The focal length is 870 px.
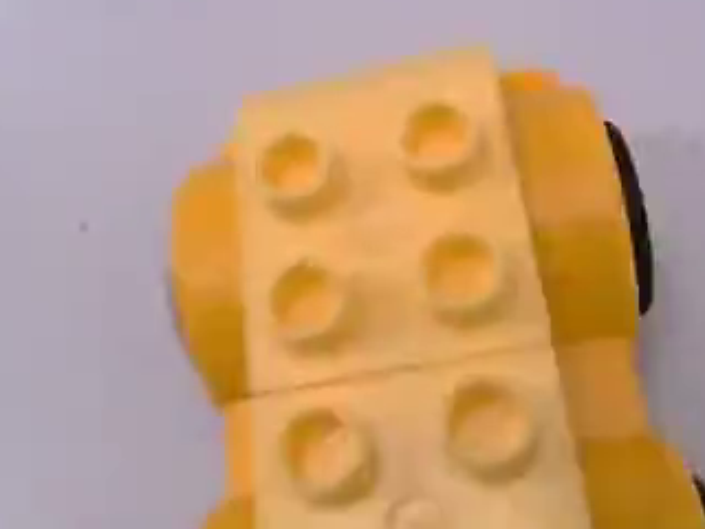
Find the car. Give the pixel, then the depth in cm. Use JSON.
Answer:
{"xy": [413, 433], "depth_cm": 8.6}

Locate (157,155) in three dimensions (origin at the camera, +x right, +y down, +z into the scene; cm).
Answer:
(-3.6, -2.0, 15.9)

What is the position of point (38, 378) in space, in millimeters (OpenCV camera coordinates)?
(-53, 19, 145)

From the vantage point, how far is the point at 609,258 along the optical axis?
0.101 metres

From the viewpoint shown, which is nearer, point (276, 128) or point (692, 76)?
point (276, 128)

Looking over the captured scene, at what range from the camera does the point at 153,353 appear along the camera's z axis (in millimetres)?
142

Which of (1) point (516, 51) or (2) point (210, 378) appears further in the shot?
(1) point (516, 51)

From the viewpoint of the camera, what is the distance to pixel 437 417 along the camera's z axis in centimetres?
8.6

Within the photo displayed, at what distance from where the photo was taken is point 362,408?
88 millimetres

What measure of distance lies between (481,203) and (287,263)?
2.2cm

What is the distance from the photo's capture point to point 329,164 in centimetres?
9.9

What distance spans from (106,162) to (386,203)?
0.081 metres

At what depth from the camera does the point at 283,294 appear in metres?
0.096

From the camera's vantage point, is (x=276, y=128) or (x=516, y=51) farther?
(x=516, y=51)

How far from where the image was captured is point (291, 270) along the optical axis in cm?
9.6

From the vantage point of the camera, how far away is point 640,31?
14.7 centimetres

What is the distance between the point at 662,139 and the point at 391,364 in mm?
73

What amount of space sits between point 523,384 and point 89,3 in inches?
5.27
